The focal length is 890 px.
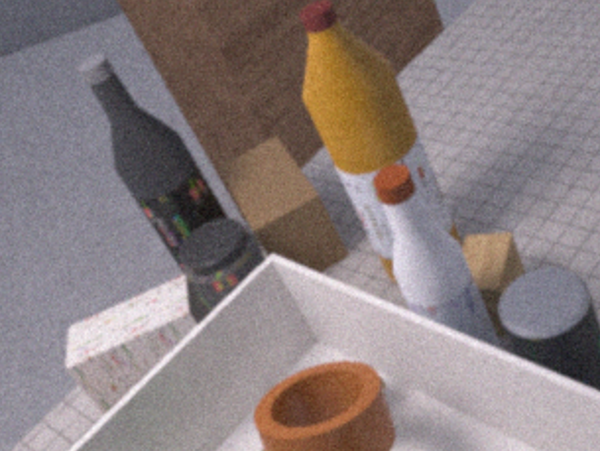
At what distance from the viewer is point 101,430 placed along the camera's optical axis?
78.5 cm

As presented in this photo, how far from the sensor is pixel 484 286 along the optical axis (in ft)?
2.607

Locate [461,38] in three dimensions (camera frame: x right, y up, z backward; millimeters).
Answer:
(236, 274, -1276)

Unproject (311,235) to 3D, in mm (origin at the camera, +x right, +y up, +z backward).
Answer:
(14, -10, -978)

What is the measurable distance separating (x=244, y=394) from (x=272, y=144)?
31.9 cm

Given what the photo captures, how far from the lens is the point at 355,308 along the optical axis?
2.603ft

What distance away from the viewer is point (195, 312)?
0.945 m

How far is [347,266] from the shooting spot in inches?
39.27

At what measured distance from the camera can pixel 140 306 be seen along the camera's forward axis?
960 mm

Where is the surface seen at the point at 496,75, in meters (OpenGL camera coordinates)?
(0.263, 0.200, -1.164)

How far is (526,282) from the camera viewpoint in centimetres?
71.6

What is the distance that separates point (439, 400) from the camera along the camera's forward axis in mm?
802

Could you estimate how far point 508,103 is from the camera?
1.106 metres
